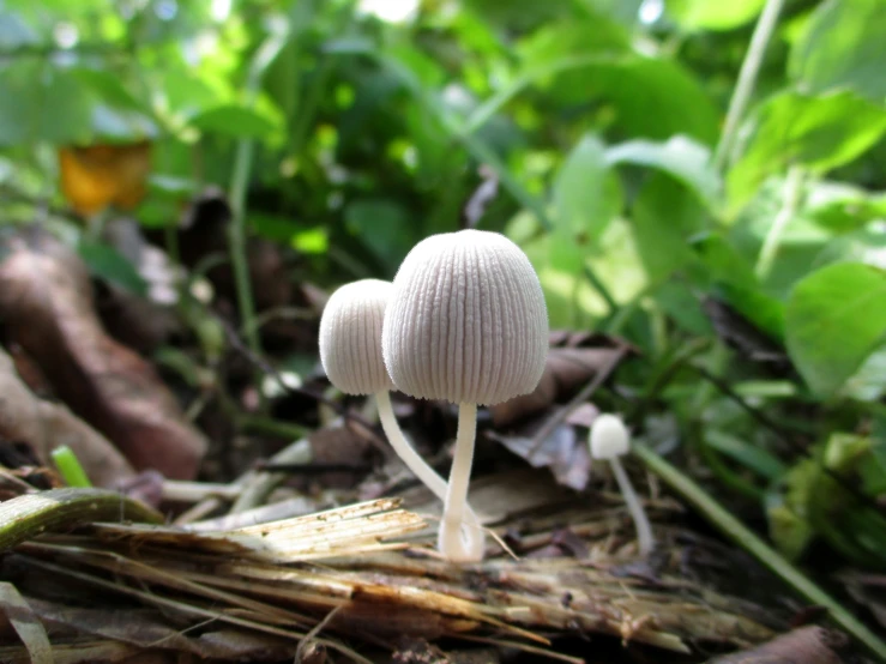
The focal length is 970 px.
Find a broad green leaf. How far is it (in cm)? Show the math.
Location: (640, 96)
Edge pixels: (540, 82), (719, 115)
Span in pixels = √((719 − 540)² + (115 − 82)²) = 182 px
True span ≈ 3.5 cm
Distance = focal length × true span ÷ span in pixels = 970 × 3.5 ÷ 182 = 18.7 cm
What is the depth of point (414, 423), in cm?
14.4
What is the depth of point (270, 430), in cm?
16.6
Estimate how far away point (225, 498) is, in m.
0.140
